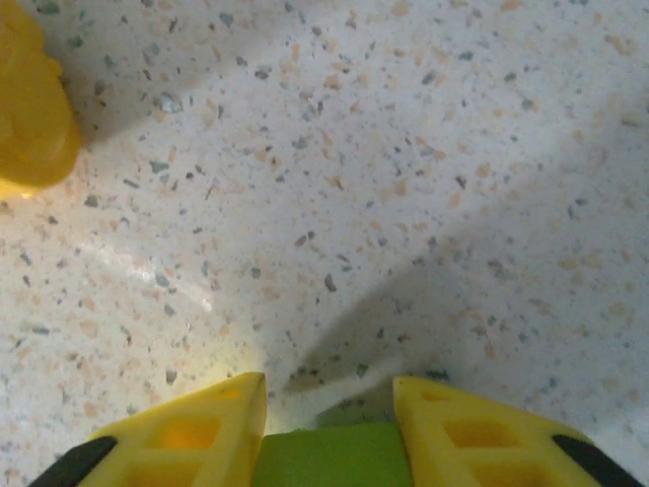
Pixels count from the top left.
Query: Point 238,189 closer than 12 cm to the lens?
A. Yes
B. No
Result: A. Yes
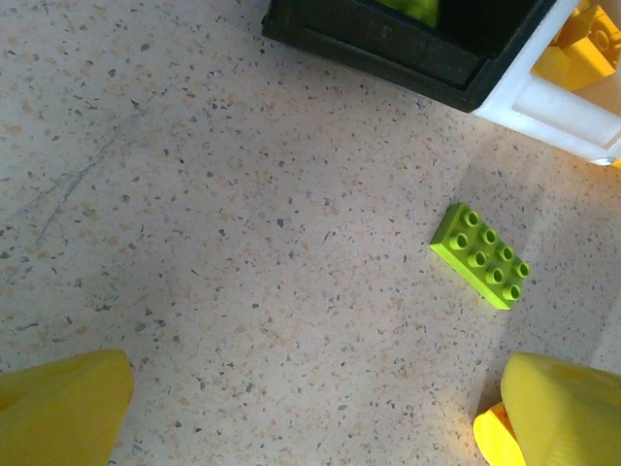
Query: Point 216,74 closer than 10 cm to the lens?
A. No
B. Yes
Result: A. No
